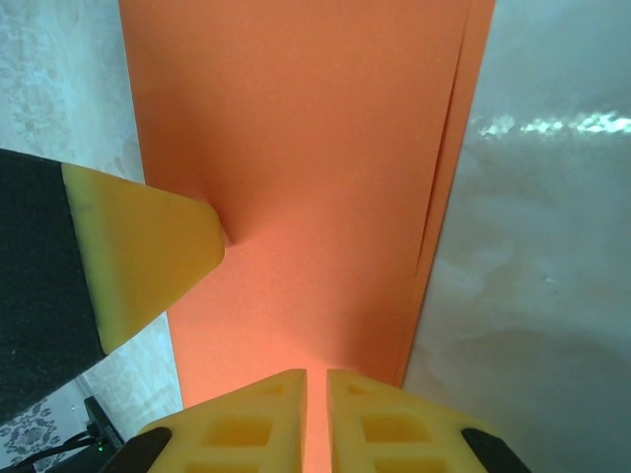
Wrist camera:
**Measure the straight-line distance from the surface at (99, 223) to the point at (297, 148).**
0.050 meters.

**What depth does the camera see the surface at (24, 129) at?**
0.341 meters.

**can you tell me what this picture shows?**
a close view of flat orange paper-like sheets on a pale, shiny surface, with a yellow and black wedge-shaped thing at the left and yellow gripper fingers at the bottom.

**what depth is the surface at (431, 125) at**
0.071 meters.

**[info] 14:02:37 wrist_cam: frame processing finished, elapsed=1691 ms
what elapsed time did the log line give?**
1691 ms

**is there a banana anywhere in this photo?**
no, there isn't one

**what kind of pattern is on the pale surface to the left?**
a mottled, marble-like pattern

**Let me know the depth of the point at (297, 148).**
0.097 meters.

